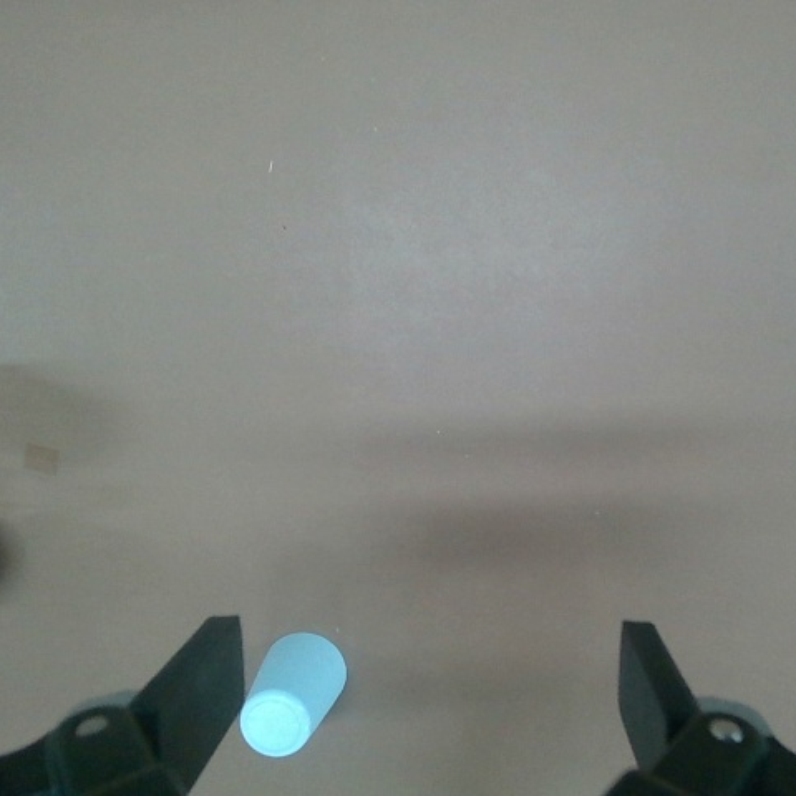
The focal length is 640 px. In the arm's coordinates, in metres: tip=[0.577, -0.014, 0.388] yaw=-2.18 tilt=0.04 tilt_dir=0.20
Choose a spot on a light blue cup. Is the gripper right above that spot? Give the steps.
Light blue cup: at (300, 679)
Where the gripper would land: (477, 430)
Offset right in the picture ≈ -0.145 m
Offset up in the picture ≈ -0.195 m
Picture right, in the arm's axes = (cos(yaw), sin(yaw)) = (cos(-2.18), sin(-2.18)) = (-0.572, -0.820)
Picture up, in the arm's axes = (-sin(yaw), cos(yaw)) = (0.820, -0.572)
Move = offset right * picture right + offset up * picture up = -0.145 * (-0.572, -0.820) + (-0.195) * (0.820, -0.572) = (-0.077, 0.230) m
New position = tip + move = (0.577, -0.014) + (-0.077, 0.230) = (0.500, 0.216) m
Length of the move = sqrt((-0.077)^2 + 0.230^2) = 0.243 m
Lined up (within 0.02 m)? 0.243 >= 0.02, so no
